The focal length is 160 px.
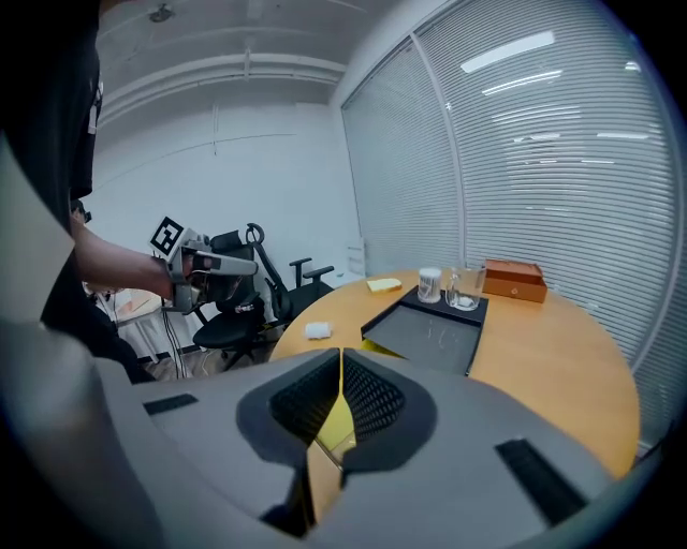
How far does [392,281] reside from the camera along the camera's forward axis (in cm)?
68.5

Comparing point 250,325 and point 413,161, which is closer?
point 413,161

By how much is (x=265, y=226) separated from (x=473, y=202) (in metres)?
1.73

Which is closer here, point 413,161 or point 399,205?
point 413,161

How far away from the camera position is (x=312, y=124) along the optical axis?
5.032ft

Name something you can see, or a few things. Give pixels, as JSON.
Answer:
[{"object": "wooden box", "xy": [513, 278]}]

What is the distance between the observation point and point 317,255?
72.64 inches

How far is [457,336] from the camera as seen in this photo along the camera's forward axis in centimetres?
25.7

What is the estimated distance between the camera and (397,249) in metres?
1.34

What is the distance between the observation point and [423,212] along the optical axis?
101.4 centimetres

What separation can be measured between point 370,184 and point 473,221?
0.98 meters

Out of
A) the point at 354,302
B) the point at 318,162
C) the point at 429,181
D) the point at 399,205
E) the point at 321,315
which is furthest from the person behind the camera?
the point at 318,162

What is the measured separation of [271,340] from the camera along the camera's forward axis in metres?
1.41

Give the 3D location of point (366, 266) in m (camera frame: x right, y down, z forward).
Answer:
(0.246, -0.046, 1.826)

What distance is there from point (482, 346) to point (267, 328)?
190.2cm

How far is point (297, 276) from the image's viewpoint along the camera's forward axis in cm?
170.1

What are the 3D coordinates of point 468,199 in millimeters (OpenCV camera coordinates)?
(675, -386, 721)

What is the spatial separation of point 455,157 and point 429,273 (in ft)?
2.72
